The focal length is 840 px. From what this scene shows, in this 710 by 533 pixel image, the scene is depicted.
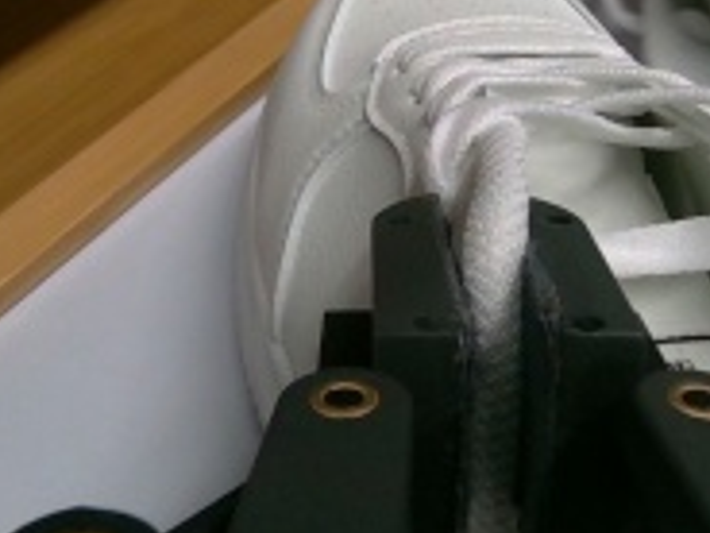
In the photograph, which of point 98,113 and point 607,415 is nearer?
point 607,415

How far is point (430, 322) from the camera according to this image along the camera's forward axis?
0.273ft

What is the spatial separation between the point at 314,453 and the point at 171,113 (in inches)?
8.16

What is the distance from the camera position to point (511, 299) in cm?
9.5

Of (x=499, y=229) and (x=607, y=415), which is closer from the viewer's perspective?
(x=607, y=415)

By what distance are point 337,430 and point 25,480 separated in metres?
0.157

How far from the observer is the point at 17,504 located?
199 mm

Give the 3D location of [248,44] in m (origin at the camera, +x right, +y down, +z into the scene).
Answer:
(-0.035, -0.073, 0.274)

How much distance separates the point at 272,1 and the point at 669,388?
0.819ft

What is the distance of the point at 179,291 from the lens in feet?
0.755

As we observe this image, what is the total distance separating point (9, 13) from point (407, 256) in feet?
0.819

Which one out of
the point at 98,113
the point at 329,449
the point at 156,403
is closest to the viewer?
the point at 329,449

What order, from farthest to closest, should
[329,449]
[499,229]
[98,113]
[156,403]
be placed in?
[98,113] → [156,403] → [499,229] → [329,449]

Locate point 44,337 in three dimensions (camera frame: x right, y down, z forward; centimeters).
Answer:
(-8.0, 1.8, 22.3)

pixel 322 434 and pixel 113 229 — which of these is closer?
pixel 322 434

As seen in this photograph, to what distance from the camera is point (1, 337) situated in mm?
223

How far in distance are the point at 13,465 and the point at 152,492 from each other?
3.4 cm

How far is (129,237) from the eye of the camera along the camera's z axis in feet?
0.790

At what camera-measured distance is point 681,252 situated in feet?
0.444

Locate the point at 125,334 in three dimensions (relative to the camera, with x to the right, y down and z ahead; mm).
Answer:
(-60, 17, 223)

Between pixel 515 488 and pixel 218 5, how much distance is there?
0.241 m

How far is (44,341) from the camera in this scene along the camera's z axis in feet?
0.729

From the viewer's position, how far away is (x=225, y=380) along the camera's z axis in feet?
0.706
